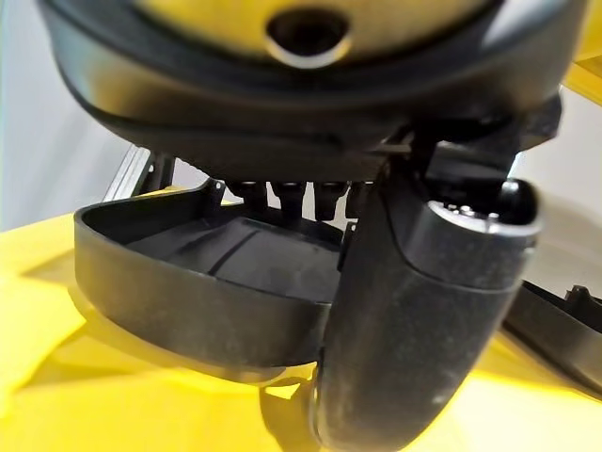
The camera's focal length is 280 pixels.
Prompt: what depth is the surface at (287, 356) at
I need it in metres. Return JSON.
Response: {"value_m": 0.113}

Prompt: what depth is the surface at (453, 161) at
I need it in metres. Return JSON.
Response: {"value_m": 0.051}

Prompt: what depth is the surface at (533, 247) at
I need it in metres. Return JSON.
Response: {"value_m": 0.049}

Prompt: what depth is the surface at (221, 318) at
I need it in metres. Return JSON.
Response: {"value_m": 0.109}

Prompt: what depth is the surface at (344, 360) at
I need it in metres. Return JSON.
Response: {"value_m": 0.069}

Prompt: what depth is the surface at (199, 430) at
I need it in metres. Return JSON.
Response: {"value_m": 0.097}

